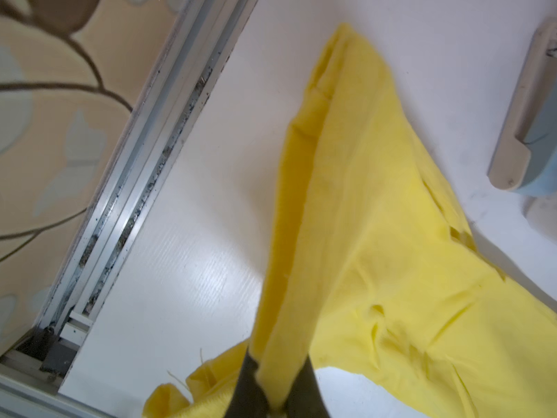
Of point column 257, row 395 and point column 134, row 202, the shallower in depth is point column 257, row 395.
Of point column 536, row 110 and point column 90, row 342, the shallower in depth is point column 536, row 110.
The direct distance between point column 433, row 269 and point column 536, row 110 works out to 17 cm.
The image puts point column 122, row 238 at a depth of 27 cm.
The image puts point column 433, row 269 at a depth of 26 cm.
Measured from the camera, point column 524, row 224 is 27 cm away.
